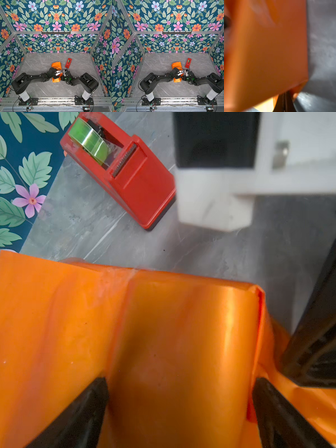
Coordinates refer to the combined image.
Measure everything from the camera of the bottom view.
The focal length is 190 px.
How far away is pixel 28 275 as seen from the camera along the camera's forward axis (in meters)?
0.154

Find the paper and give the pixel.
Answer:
(171,345)

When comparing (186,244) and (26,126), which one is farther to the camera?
(26,126)

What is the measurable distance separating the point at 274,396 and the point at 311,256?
0.325 feet

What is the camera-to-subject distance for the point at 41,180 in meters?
0.419

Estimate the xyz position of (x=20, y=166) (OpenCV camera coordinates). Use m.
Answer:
(-0.284, -0.207, 0.390)

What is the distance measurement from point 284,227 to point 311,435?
0.131 m

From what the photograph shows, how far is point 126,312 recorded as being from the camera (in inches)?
4.02

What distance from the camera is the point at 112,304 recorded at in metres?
0.110

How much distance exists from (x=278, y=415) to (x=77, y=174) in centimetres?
41.9

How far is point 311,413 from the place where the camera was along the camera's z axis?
0.337 feet

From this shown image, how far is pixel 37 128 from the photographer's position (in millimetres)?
395

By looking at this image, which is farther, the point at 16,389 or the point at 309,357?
the point at 16,389

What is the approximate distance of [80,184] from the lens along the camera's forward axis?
1.116 feet

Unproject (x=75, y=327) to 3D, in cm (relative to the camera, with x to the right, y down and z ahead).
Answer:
(-5.5, 2.7, 11.7)

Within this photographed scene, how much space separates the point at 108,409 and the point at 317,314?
0.349 feet

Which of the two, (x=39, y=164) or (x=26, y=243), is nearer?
(x=26, y=243)

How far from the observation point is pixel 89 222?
0.291 m
